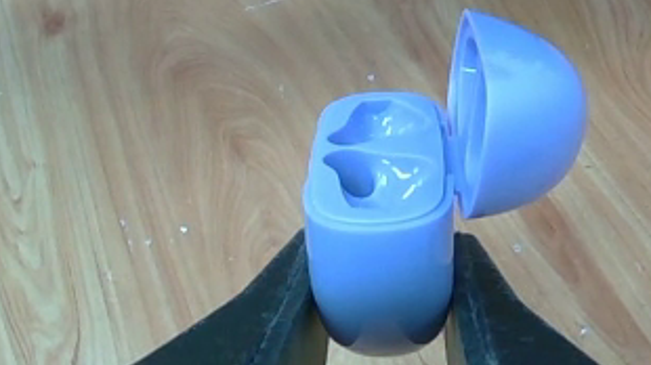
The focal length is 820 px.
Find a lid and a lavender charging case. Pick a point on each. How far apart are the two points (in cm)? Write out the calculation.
Lid: at (517, 93), depth ≈ 10.4 cm
Lavender charging case: at (395, 160), depth ≈ 11.7 cm
Difference across the image ≈ 1.8 cm
Depth difference = 11.7 - 10.4 = 1.3 cm
Straight-line distance = √(difference across the image² + depth difference²) = √(1.8² + 1.3²) = 2.2 cm
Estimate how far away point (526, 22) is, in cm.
37.2
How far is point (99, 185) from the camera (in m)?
0.338
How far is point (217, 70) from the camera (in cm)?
36.9
